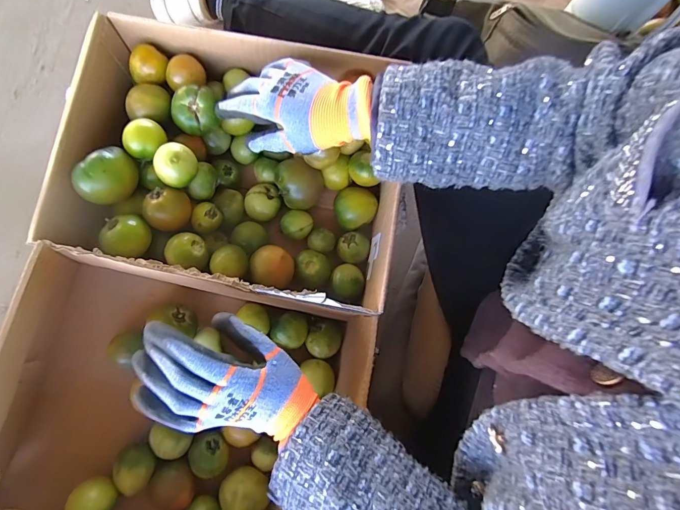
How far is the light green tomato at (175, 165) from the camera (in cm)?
41.3
